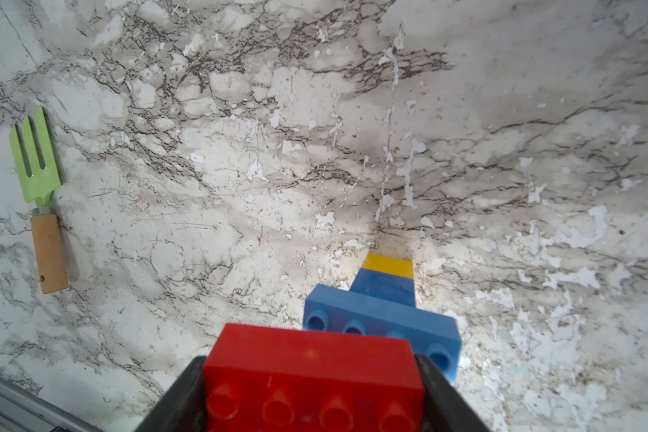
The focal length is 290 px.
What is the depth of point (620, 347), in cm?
16.9
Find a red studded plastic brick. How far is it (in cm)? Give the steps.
Location: (313, 397)
Edges: (206, 391), (421, 410)
Apparent span = sqrt((421 - 206)^2 + (410 - 391)^2) = 216 px
Real span ≈ 5.3 cm
Depth = focal length * real span / apparent span = 290 * 5.3 / 216 = 7.1 cm
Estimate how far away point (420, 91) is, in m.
0.191
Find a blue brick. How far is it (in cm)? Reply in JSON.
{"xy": [338, 310], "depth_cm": 10.8}
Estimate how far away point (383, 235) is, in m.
0.208
